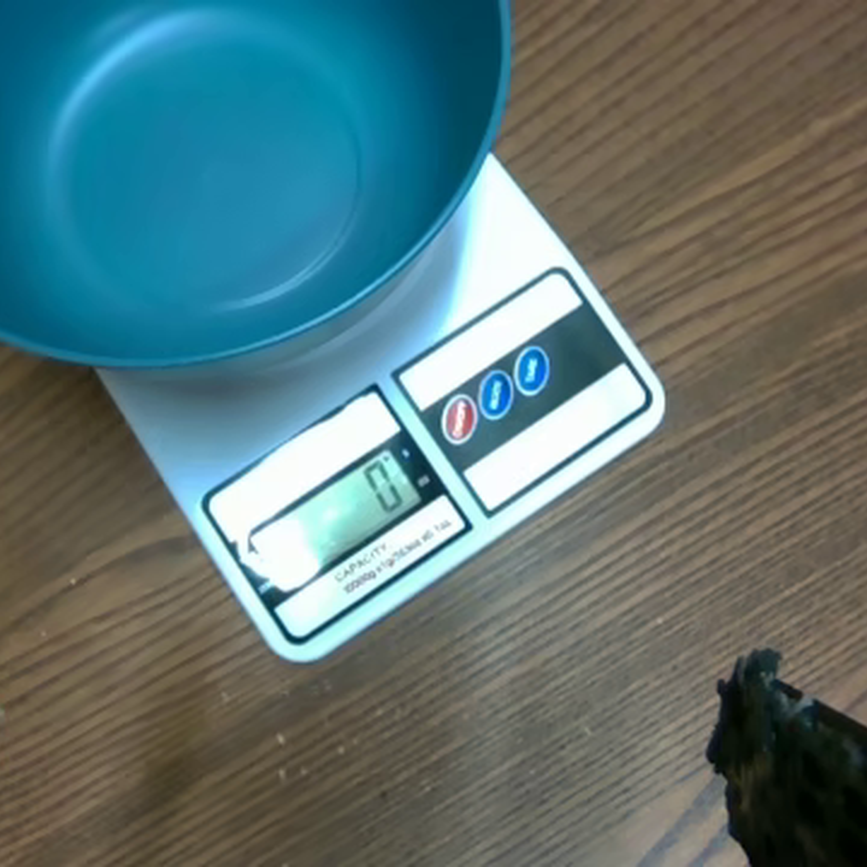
sideways move to the display - 0.004 metres to the right.
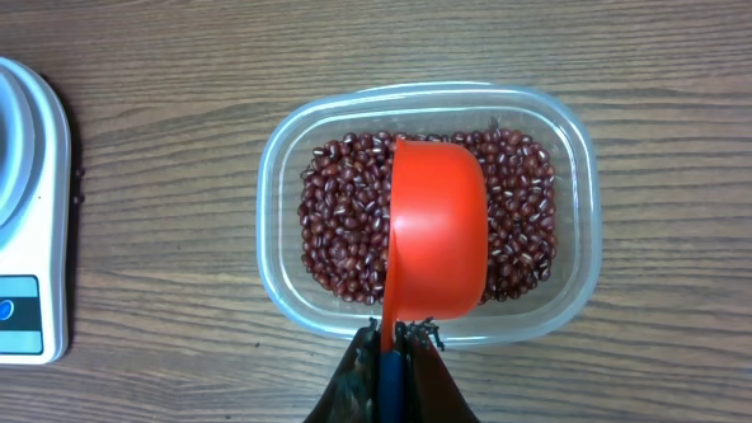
sideways move to the scale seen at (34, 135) - 0.253 metres to the left.
